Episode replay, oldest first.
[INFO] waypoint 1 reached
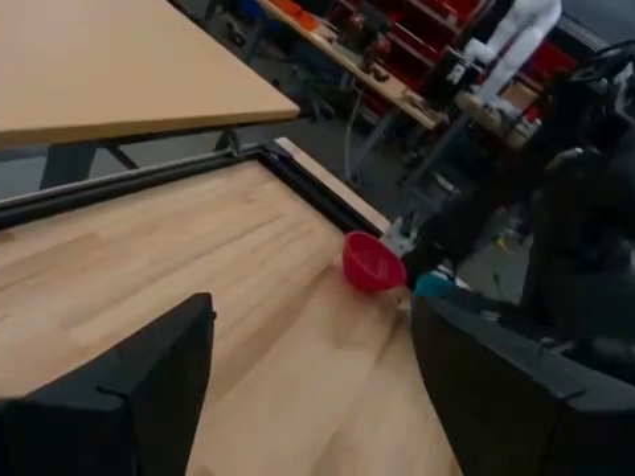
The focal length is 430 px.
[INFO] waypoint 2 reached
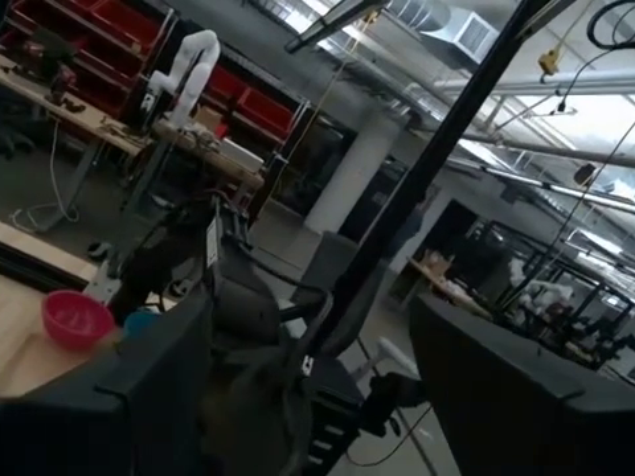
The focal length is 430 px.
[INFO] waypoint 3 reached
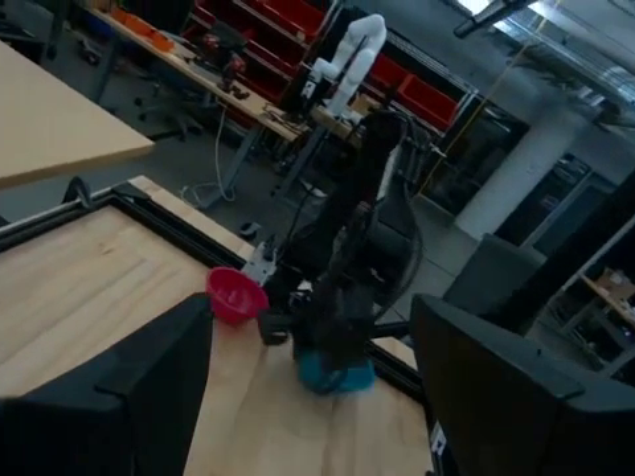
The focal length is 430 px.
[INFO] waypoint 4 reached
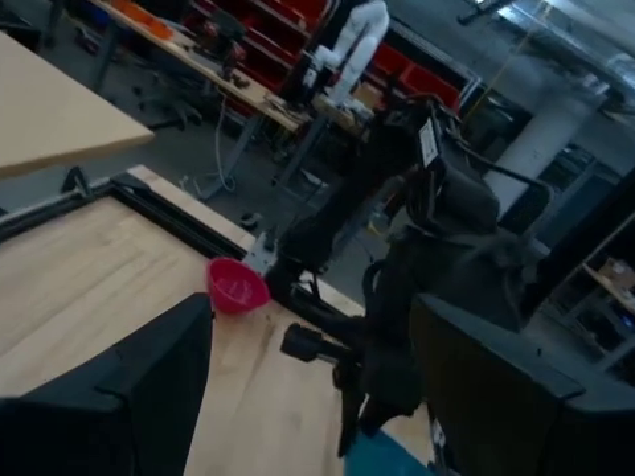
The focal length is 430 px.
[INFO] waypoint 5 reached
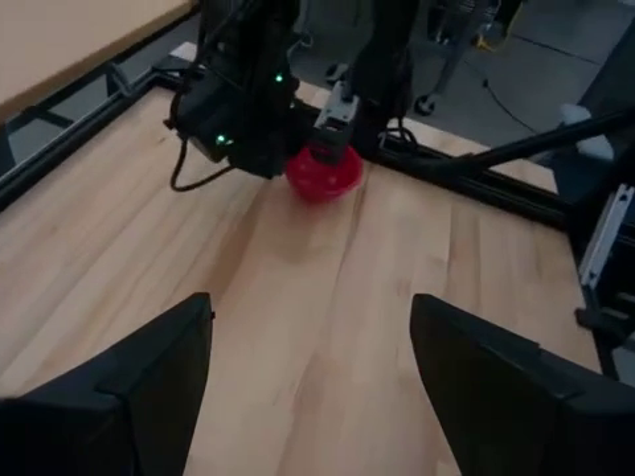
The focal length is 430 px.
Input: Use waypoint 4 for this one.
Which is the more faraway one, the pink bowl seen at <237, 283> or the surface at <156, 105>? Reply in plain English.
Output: The surface at <156, 105> sits farther back.
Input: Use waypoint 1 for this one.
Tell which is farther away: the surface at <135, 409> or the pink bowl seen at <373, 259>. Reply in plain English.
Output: The pink bowl seen at <373, 259> sits farther back.
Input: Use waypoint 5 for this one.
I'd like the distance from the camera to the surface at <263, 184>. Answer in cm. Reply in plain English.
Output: Estimated at 61.6 cm.
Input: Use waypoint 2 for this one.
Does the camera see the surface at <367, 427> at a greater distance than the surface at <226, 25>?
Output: No.
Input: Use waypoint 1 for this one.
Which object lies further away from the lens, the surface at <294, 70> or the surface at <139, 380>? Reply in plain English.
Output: The surface at <294, 70> is more distant.
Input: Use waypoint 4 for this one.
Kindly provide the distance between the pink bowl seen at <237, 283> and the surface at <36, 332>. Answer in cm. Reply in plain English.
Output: 32.5 cm or so.
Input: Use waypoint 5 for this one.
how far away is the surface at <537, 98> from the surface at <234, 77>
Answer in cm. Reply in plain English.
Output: I get 374.4 cm.
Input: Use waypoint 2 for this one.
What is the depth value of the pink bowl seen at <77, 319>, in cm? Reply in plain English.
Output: Around 68.4 cm.
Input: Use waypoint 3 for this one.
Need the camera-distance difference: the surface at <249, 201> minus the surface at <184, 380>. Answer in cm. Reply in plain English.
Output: by 351.1 cm
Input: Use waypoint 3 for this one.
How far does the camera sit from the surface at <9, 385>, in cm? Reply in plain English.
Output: Around 41.7 cm.
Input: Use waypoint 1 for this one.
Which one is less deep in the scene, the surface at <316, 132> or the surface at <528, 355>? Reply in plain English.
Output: The surface at <528, 355>, it seems.
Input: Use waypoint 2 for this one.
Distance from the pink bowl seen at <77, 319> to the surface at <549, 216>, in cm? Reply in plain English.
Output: Close to 536.5 cm.
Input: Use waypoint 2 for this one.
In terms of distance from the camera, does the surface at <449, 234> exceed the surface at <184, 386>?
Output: Yes.
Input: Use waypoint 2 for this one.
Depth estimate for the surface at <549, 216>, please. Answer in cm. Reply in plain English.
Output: The depth is 509.4 cm.
